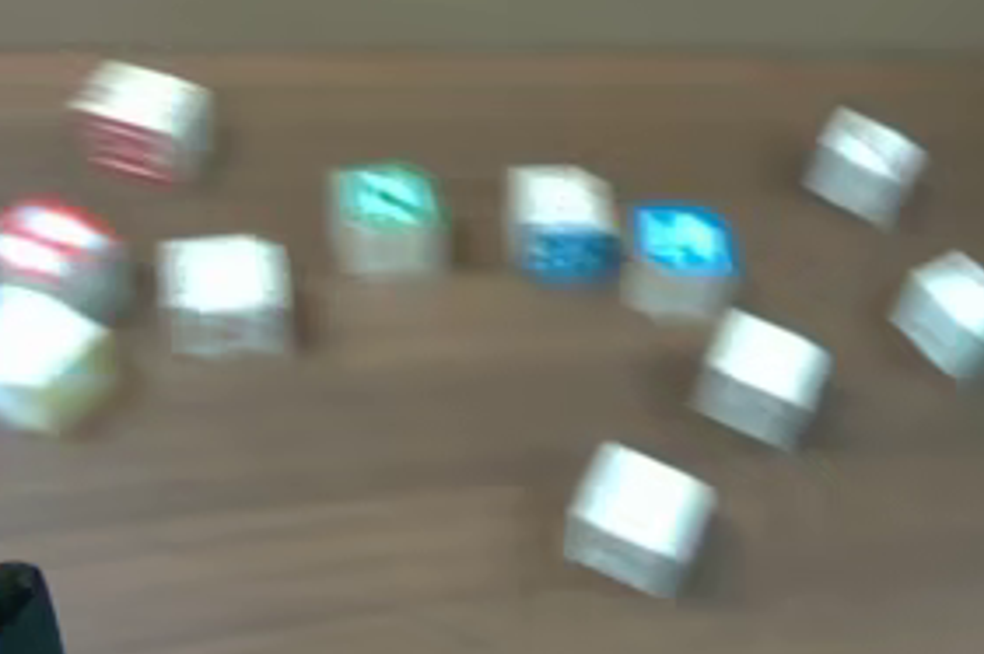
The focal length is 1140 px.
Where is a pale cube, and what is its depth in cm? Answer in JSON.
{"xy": [639, 515], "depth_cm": 34.7}
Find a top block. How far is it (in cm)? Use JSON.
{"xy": [141, 110], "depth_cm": 43.4}
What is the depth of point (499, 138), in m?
0.501
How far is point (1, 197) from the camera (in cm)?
43.2
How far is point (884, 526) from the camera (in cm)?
39.7
